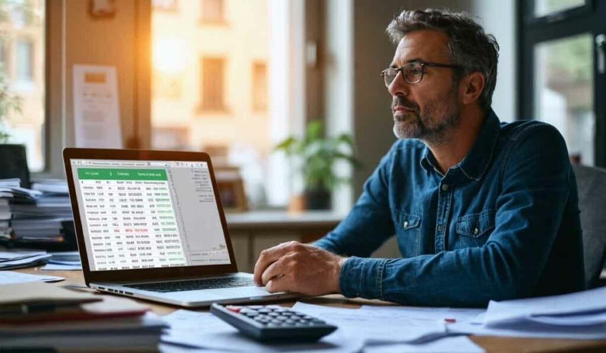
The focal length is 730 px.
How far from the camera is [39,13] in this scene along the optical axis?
286 centimetres

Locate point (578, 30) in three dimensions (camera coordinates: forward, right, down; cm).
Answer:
(328, 124, -66)

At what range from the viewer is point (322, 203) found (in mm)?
3912

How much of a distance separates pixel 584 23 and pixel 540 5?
35 centimetres

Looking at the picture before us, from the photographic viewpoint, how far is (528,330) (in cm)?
107

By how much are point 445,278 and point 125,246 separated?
0.67 meters

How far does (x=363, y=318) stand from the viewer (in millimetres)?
1176

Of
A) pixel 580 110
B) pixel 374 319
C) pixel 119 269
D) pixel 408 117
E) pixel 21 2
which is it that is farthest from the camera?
pixel 580 110

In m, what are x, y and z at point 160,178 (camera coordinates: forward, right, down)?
(1.63, -0.32, 0.01)

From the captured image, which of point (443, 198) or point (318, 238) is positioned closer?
point (443, 198)

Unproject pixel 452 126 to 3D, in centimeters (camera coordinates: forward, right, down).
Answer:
(180, 37, -12)

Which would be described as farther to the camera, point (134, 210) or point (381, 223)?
point (381, 223)

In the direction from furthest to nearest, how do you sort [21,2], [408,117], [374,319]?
1. [21,2]
2. [408,117]
3. [374,319]

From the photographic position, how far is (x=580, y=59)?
3342mm

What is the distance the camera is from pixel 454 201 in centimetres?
171

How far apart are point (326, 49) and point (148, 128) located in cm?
142

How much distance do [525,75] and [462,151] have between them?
1976 millimetres

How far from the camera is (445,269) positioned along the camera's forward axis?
132cm

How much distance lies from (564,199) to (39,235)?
1.35 metres

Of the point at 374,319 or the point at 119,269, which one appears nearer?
the point at 374,319

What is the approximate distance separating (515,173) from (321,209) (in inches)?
95.7

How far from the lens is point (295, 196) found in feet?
13.2

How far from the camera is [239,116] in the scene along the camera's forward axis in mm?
4039
